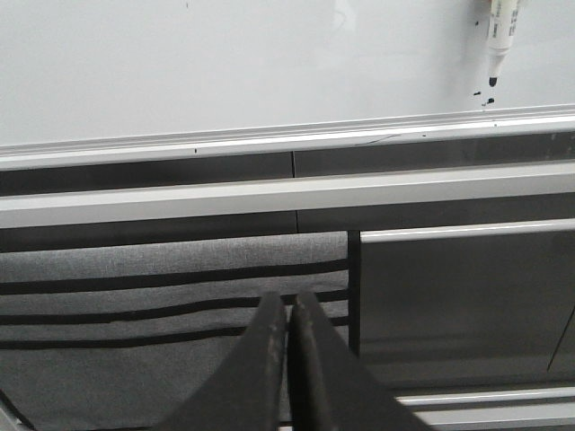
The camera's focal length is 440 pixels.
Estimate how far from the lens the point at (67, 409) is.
The distance between the lens and the point at (67, 409) is 0.517 m.
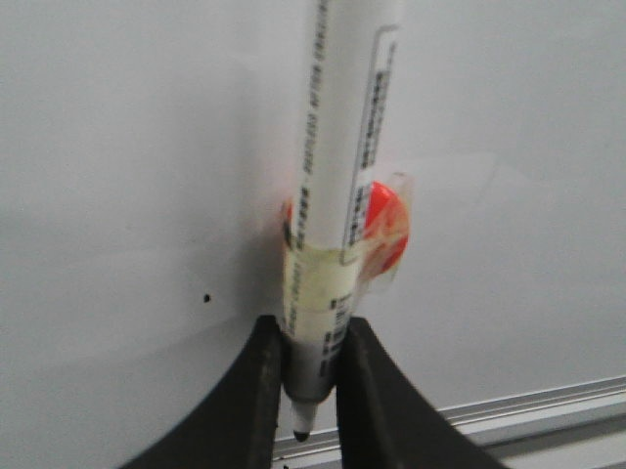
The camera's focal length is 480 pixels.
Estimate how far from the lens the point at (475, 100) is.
The distance between the lens and the point at (475, 100) is 0.117 m.
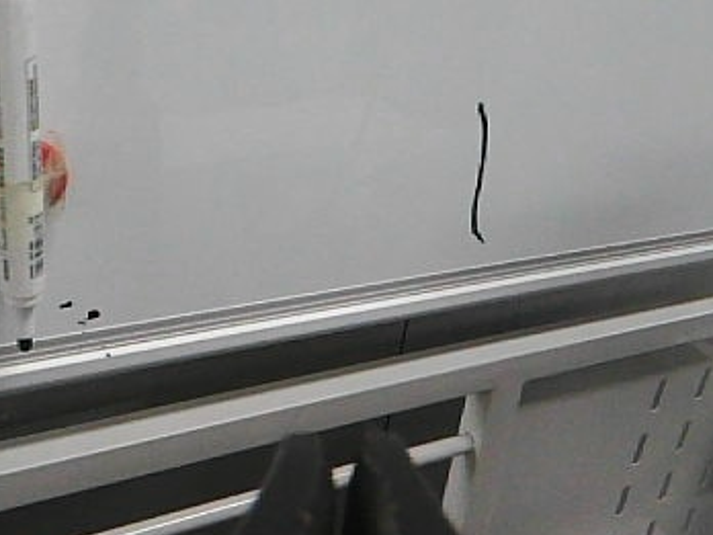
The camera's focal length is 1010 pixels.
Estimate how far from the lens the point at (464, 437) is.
The distance between the lens and the point at (464, 437) is 0.544 m.
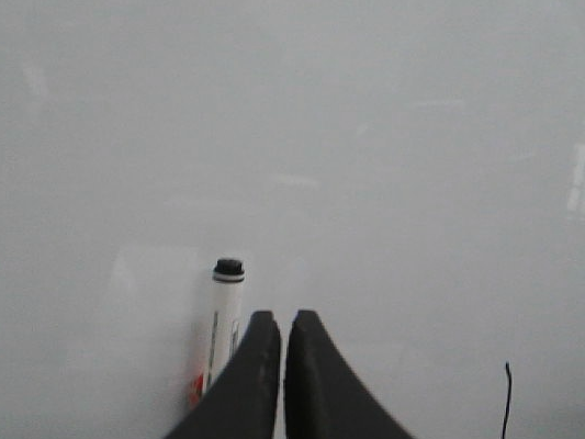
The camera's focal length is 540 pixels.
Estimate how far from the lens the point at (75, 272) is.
The distance between the lens and the point at (75, 272) is 0.249 m.
